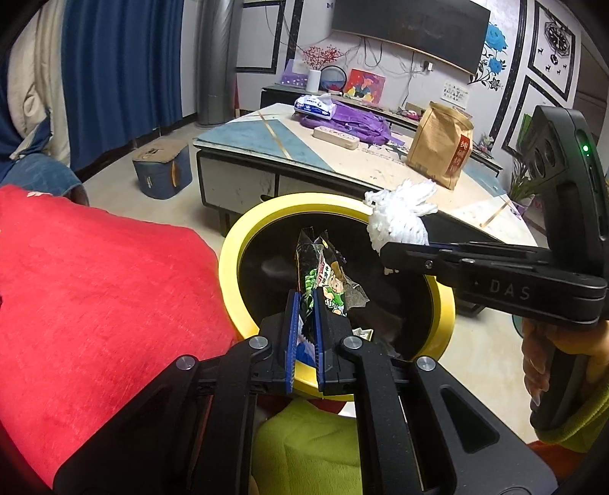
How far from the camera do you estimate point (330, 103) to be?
2.709ft

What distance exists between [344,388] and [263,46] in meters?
2.450

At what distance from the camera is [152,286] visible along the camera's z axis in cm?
12.8

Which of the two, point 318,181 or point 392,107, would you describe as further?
point 392,107

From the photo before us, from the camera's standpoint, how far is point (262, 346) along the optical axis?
0.249 ft

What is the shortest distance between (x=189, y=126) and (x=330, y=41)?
1.540 metres

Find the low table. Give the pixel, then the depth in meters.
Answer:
(343,163), 0.637 meters

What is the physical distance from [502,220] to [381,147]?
529 millimetres

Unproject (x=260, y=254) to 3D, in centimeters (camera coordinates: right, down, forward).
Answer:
(-5.6, 1.5, 29.6)

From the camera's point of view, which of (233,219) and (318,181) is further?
(233,219)

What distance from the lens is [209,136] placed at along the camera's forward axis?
68.4cm

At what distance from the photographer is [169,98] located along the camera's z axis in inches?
59.48

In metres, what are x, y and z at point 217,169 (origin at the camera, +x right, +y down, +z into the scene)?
(-0.283, -0.239, 0.704)

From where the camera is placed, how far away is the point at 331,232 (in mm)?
353

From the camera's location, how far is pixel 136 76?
110.1 centimetres

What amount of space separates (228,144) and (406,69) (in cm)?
170.1

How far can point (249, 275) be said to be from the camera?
26.8 cm

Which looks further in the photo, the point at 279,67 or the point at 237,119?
the point at 279,67
